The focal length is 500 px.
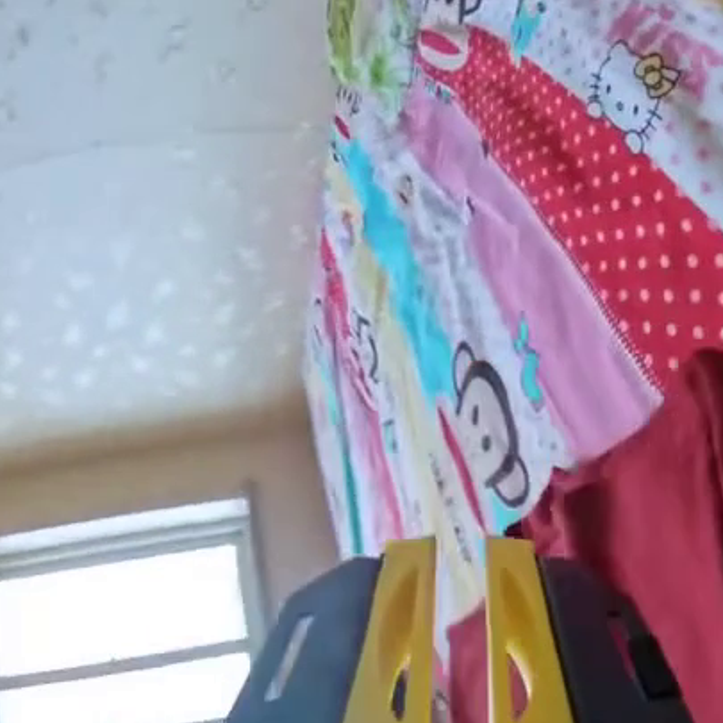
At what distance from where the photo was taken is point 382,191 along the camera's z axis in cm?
89.6

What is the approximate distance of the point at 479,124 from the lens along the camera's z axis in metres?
0.543

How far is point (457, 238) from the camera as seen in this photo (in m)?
0.605

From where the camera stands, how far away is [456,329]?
0.611 metres

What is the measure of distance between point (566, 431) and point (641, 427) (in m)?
0.115

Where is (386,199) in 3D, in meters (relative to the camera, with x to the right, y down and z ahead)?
(0.035, -0.281, 0.882)

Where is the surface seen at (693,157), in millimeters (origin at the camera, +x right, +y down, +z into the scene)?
(179, -135, 253)

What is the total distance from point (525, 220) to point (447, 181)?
0.726 feet

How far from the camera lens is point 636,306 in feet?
1.012

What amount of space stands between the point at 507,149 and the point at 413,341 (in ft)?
1.151

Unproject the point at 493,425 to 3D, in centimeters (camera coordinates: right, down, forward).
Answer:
(13.9, 6.4, 52.0)

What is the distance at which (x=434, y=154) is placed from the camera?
684mm

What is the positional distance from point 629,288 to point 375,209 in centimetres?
67.4

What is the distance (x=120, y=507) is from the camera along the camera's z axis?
6.517 ft

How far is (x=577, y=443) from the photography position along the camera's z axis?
380mm

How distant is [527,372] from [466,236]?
204 mm

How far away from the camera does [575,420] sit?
381 mm
